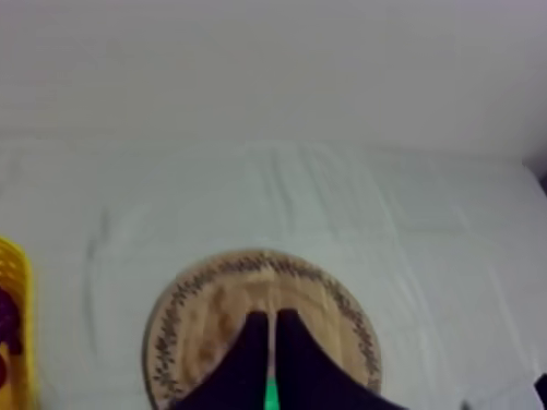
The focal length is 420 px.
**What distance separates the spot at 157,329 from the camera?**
Approximately 50.4 centimeters.

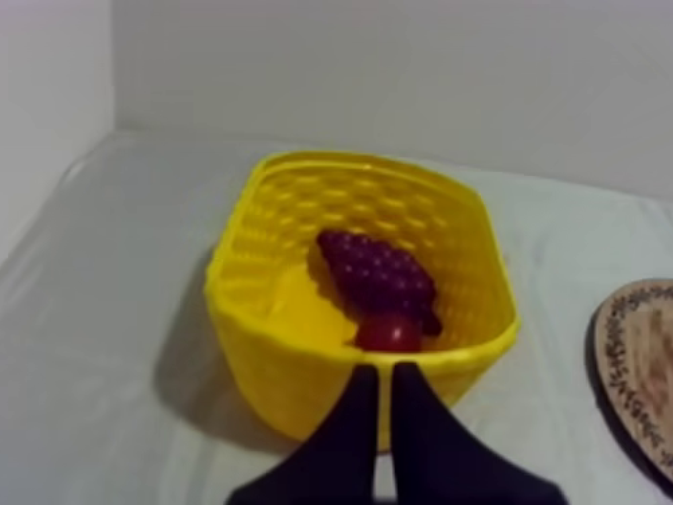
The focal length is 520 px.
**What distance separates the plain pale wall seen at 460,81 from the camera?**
Approximately 66.7 centimeters.

